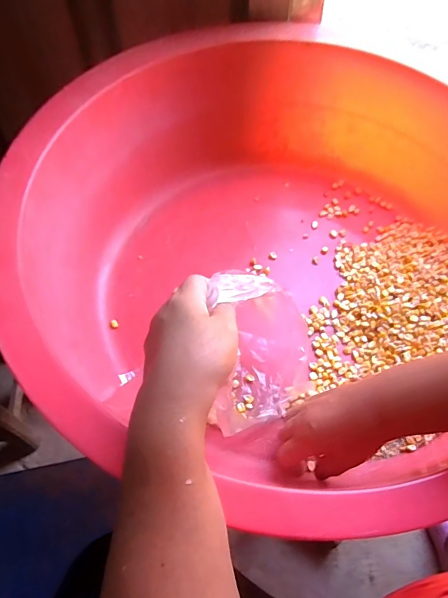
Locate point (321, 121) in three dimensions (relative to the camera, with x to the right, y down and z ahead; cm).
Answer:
(13.9, -23.7, 66.4)

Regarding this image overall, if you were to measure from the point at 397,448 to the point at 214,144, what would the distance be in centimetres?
48.3

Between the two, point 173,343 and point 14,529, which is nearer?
point 173,343

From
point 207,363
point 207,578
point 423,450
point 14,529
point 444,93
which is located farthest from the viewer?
point 14,529

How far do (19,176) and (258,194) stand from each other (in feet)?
1.056

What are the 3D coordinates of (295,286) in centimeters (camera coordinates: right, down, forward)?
(9.6, -1.0, 57.5)

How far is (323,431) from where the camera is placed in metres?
0.376

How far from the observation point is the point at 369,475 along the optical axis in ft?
1.399

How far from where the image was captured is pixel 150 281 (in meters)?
0.583

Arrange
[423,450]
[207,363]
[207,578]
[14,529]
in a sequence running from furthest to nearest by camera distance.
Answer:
1. [14,529]
2. [423,450]
3. [207,363]
4. [207,578]

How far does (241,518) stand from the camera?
286 millimetres

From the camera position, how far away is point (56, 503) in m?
0.654

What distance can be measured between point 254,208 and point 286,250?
88 millimetres

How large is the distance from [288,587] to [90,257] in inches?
24.17

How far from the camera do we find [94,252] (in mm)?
572

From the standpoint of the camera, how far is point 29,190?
468 millimetres

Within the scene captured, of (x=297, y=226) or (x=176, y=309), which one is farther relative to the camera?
(x=297, y=226)

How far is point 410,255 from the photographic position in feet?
1.912

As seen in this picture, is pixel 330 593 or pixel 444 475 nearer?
pixel 444 475

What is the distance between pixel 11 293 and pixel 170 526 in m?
0.260

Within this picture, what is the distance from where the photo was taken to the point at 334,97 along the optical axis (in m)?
0.644

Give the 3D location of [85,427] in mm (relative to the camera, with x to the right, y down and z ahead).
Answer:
(-107, 102, 326)

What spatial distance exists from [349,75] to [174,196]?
0.276m
